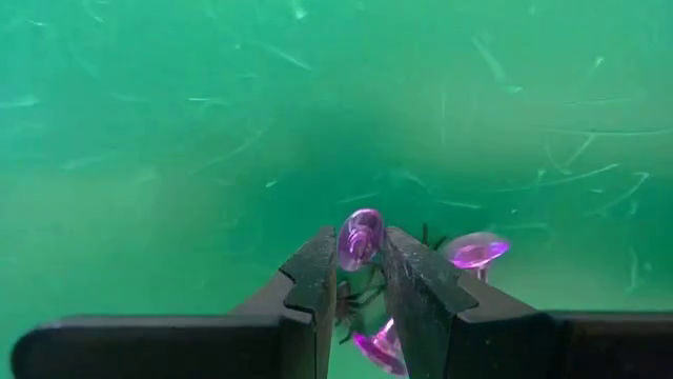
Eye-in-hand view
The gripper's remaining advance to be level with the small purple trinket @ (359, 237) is 14 millimeters.
